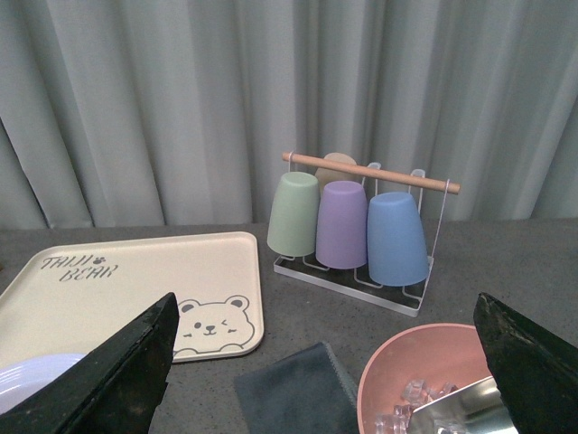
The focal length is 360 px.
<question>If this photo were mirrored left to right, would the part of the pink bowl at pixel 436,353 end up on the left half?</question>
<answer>yes</answer>
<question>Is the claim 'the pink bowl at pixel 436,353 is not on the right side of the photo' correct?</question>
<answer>no</answer>
